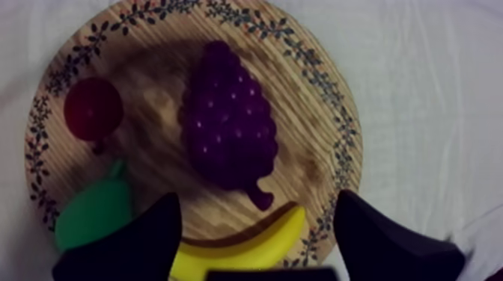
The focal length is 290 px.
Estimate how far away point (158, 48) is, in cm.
23.3
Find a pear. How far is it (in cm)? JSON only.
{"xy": [93, 217], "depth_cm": 18.7}
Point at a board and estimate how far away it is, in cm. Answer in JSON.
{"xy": [318, 149], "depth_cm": 27.2}
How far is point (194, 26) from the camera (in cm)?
23.5
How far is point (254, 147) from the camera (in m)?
0.213
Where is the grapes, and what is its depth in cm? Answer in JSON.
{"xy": [227, 138], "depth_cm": 20.7}
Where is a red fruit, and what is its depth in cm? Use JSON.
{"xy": [93, 109], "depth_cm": 18.8}
